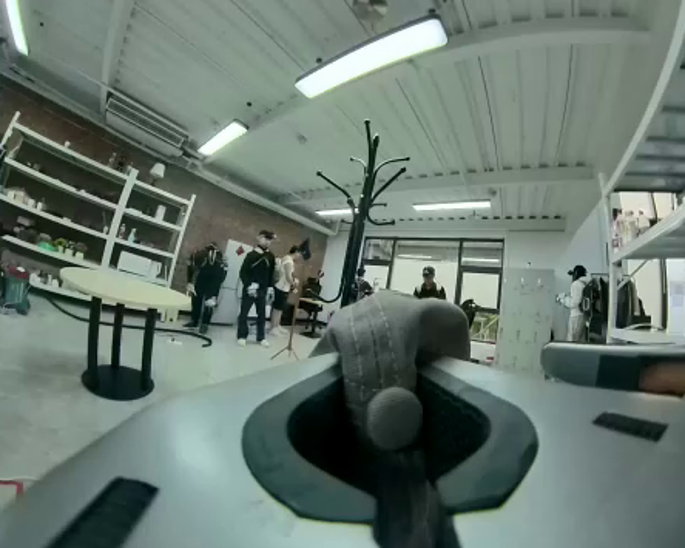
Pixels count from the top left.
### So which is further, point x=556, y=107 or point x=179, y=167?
Point x=179, y=167 is deeper.

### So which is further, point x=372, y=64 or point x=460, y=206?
Point x=460, y=206 is deeper.

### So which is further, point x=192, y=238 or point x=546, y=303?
Point x=192, y=238 is deeper.

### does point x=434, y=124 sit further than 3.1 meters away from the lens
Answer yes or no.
No

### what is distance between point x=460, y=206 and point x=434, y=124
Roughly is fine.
About 1.0 meters apart.

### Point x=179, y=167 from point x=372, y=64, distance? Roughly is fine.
I get 3.0 meters.

